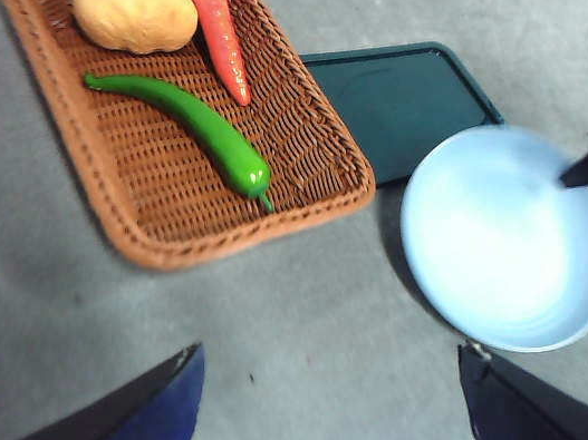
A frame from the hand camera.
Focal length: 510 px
### Can you see if the green pepper seen at (244,170) is left of the fingertips? Yes or no?
yes

### How does the arm need to move the fingertips, in the gripper frame, to reach the red-orange carrot seen at (215,7)?
left by 9.7 centimetres, then up by 11.7 centimetres, then forward by 35.0 centimetres

### Tell me how much farther the gripper must advance to line up with the brown basket seen at (165,209).
23.8 centimetres

### How much reach is still needed along the approach axis to get level with the green pepper seen at (244,170)?
25.1 centimetres

### Sideways, where's the brown basket seen at (165,209) compared to the fingertips?
left by 12.1 centimetres

